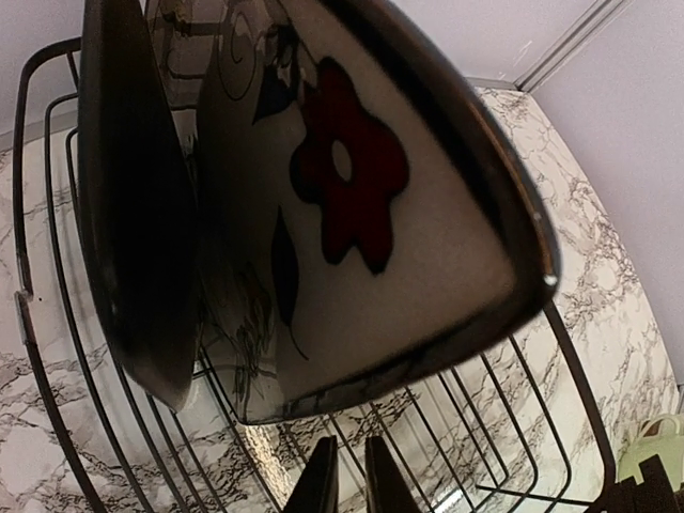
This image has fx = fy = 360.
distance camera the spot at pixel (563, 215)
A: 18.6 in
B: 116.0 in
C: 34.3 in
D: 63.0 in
A
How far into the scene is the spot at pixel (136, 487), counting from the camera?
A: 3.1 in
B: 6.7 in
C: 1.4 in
B
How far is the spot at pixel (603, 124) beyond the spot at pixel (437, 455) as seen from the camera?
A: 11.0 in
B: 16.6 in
A
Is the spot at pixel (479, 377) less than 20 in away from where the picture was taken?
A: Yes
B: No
A
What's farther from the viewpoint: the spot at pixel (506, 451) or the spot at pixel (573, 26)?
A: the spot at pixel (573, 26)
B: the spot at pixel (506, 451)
A
